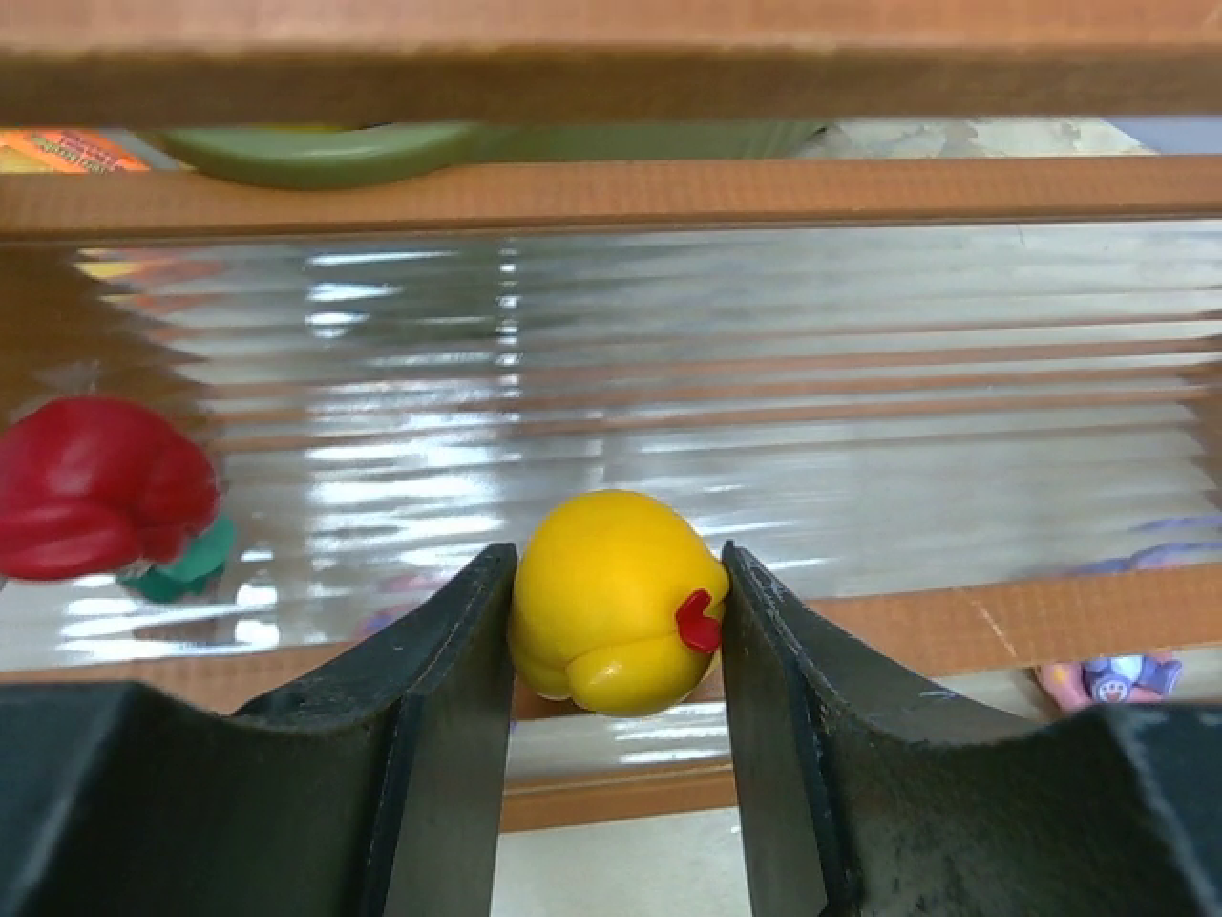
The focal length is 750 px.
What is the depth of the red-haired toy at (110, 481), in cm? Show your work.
True size ≈ 3.0 cm
Endpoints: (110, 400), (110, 572)
Size in pixels = 572 - 400 = 172 px
Distance = focal length · true size / size in pixels = 750 · 3.0 / 172 = 13.1 cm
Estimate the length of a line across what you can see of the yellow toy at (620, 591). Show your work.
True size ≈ 3.7 cm
Endpoints: (603, 714), (634, 493)
Size in pixels = √((634 - 603)² + (714 - 493)²) = 223 px
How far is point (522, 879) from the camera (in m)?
0.29
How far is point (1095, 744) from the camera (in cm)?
3.6
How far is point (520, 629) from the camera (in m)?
0.12
